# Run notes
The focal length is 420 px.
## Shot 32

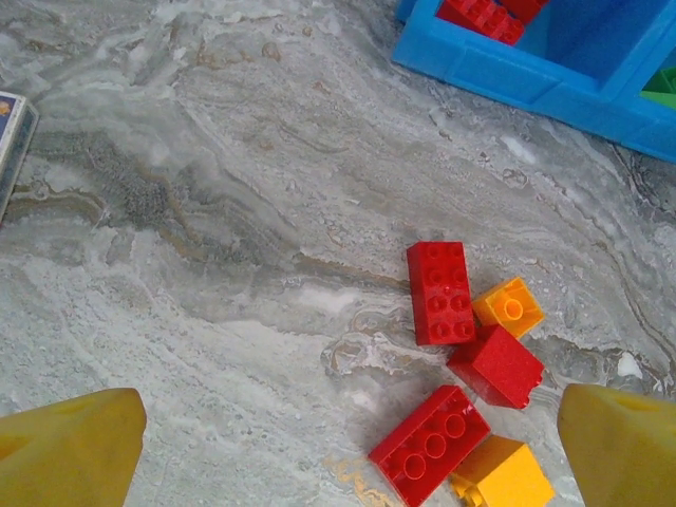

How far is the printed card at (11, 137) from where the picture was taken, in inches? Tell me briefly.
About 8.6 in.
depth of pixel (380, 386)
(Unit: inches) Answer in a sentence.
I'd estimate 9.8 in.
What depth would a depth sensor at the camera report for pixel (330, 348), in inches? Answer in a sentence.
I'd estimate 9.8 in.
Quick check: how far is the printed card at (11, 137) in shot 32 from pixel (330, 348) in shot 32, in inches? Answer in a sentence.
It's about 8.2 in.
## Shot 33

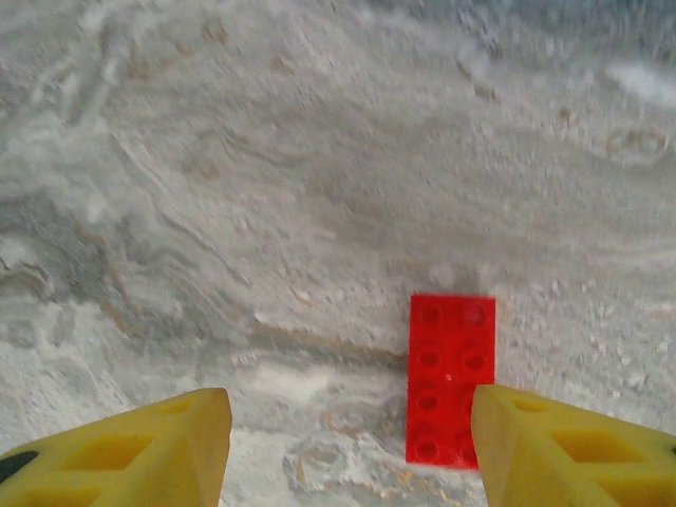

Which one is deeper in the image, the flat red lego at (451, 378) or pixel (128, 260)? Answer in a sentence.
The farther one is pixel (128, 260).
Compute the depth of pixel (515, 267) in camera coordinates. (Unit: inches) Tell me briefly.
Depth: 6.7 in.
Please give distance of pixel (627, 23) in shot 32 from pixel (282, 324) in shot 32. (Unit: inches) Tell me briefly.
Best guess: 11.5 in.
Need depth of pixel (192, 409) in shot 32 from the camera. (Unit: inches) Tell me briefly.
8.7 in.
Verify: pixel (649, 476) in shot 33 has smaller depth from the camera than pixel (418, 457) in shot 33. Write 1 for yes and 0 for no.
1
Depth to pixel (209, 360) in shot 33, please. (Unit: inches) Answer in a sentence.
It's roughly 7.6 in from the lens.
